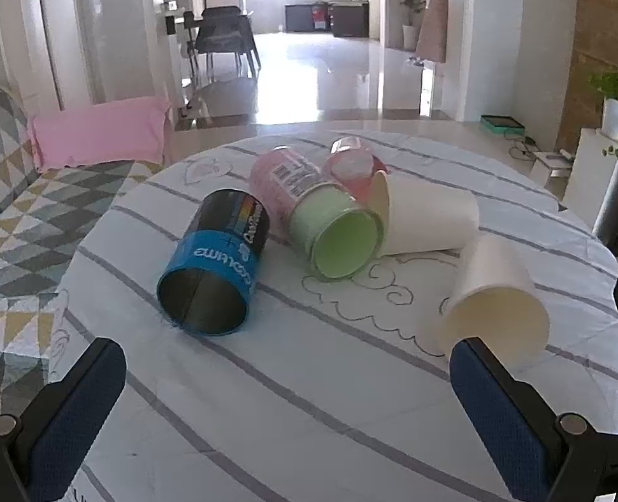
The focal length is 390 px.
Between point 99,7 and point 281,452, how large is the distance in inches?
111.79

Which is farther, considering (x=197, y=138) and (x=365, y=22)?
(x=365, y=22)

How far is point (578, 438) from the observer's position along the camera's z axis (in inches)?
2.38

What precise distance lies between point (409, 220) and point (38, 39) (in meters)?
2.880

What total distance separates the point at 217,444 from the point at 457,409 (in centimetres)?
14.5

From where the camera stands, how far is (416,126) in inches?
106.37

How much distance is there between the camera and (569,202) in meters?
1.686

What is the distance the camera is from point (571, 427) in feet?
0.210

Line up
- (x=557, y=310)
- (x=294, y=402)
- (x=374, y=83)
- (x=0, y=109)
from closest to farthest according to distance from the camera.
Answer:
1. (x=294, y=402)
2. (x=557, y=310)
3. (x=0, y=109)
4. (x=374, y=83)

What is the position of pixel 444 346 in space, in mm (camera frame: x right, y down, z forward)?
(88, 63, 240)

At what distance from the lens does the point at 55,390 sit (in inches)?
2.94

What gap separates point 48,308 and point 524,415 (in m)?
0.925

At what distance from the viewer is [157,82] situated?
8.018ft

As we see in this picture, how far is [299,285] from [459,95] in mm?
2923

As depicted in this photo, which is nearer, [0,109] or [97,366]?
[97,366]

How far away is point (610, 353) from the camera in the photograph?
0.235 meters

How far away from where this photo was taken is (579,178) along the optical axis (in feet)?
5.125

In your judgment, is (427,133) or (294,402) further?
(427,133)

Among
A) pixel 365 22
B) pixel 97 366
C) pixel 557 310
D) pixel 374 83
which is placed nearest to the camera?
pixel 97 366

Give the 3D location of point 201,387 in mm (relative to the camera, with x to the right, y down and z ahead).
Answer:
(-67, 88, 232)

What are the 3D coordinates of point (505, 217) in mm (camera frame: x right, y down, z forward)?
(216, -34, 391)

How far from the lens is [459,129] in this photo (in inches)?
104.34

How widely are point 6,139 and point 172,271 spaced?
4.713 feet
